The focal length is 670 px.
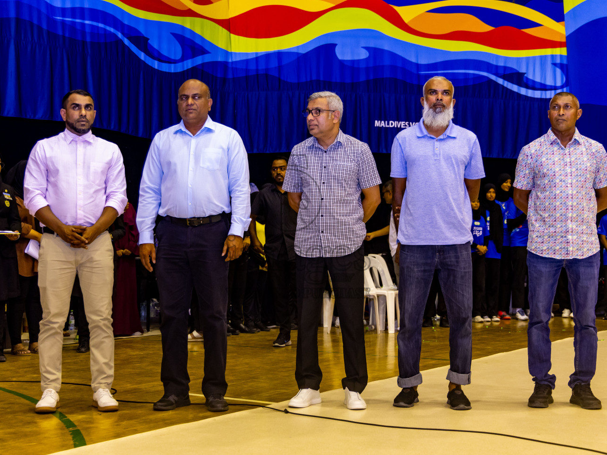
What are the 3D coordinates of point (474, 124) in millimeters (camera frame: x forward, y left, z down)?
(9165, -2321, -1400)

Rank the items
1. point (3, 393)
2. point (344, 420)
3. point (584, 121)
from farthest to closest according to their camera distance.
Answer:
point (584, 121) > point (3, 393) > point (344, 420)

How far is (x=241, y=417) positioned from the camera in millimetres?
3356

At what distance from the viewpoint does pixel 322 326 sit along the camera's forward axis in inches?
317

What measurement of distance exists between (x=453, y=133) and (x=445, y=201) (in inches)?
15.1

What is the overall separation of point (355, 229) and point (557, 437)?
1.42m

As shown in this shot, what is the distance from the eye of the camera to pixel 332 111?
12.2ft

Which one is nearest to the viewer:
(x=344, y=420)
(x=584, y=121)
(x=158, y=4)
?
(x=344, y=420)

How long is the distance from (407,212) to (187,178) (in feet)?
4.02

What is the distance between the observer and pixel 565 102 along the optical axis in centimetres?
372

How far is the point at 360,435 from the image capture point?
302 cm

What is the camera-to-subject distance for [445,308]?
8.59 m

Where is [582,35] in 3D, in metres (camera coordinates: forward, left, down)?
(9.66, -3.99, -2.75)

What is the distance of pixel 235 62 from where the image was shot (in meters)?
8.32

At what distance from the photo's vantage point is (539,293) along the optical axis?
12.2ft

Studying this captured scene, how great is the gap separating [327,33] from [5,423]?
661 centimetres

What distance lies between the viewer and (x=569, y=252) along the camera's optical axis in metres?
3.64

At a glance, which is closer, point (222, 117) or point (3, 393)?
point (3, 393)

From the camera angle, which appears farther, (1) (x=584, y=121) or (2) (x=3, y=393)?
(1) (x=584, y=121)

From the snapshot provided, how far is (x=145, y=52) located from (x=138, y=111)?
672 millimetres

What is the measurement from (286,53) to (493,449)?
6.61m

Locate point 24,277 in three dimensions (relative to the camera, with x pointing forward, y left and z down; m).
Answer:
(5.97, 2.48, 0.44)
